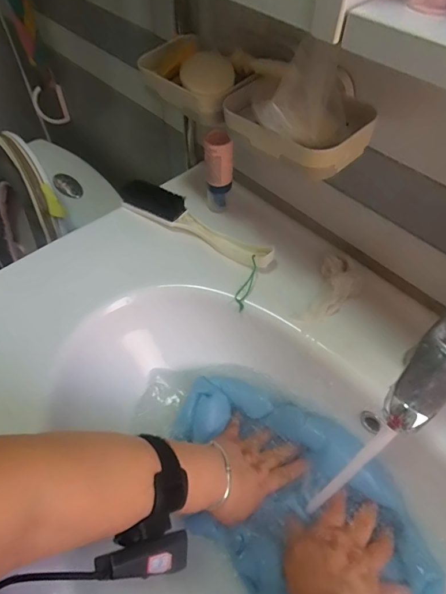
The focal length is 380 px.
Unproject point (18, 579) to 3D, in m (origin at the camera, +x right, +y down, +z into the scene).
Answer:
(-0.149, 0.205, 0.267)

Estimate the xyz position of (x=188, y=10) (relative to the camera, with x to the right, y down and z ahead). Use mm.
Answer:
(-40, -329, 442)

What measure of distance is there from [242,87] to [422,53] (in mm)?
207

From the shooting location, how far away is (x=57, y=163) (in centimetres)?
84.8

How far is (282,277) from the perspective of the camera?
46.8 cm

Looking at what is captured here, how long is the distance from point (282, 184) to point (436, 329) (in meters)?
0.286

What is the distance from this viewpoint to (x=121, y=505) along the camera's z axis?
0.880ft

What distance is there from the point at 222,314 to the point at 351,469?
0.743ft

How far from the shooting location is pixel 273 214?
51.7cm

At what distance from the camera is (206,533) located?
38.4 cm

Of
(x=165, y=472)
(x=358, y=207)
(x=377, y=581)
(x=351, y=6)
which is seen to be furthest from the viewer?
(x=358, y=207)

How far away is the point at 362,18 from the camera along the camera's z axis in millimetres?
202

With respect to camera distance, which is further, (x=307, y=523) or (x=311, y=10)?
(x=307, y=523)

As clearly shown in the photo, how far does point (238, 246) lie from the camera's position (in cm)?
49.2

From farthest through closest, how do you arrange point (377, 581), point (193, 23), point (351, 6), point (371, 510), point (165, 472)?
1. point (193, 23)
2. point (371, 510)
3. point (377, 581)
4. point (165, 472)
5. point (351, 6)

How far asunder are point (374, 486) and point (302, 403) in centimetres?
11.4

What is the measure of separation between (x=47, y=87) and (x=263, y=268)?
694 millimetres

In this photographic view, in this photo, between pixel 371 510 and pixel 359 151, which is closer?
pixel 359 151

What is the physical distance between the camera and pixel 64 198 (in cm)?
80.0

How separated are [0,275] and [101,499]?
1.056 ft

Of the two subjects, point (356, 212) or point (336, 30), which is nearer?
point (336, 30)

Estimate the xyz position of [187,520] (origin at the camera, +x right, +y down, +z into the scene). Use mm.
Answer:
(-37, 231, 383)

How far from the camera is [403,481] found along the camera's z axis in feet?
1.414
